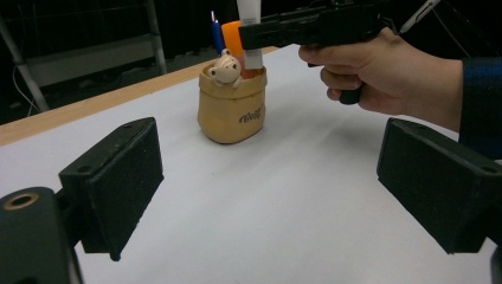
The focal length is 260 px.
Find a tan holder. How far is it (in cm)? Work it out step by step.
Location: (231, 116)
Opposite edges: (199, 103), (264, 105)
Apparent size = √((264 - 199)² + (105 - 103)²) = 65 px
Real size ≈ 7.6 cm
Depth = focal length · real size / apparent size = 260 · 7.6 / 65 = 30.4 cm
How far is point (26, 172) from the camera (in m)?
0.264
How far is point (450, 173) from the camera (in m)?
0.070
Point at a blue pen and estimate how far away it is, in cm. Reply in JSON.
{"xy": [217, 34], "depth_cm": 34.2}
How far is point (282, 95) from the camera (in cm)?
42.0
